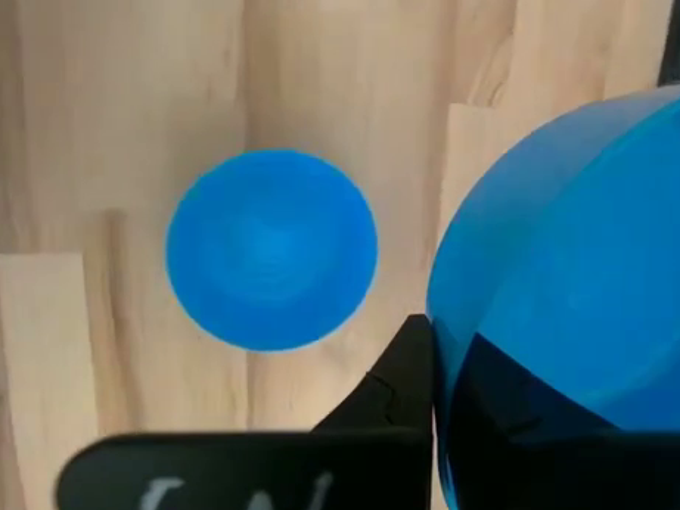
which is nearer, point x=434, y=30 or point x=198, y=438
A. point x=198, y=438 B. point x=434, y=30
A
Is point x=388, y=14 or point x=665, y=292 the nearer one?
A. point x=665, y=292 B. point x=388, y=14
A
Distance, point x=665, y=292 to point x=198, y=438?
A. 14 centimetres B. 10 centimetres C. 7 centimetres
A
How far is point x=533, y=184 from me, looking through this camera?
A. 4 centimetres B. 8 centimetres
B
Give the depth of point x=307, y=112 relative to the camera.
A. 31 centimetres B. 64 centimetres
A
How far from the camera would you say point x=191, y=363 is?
A. 67 centimetres B. 33 centimetres C. 16 centimetres
B
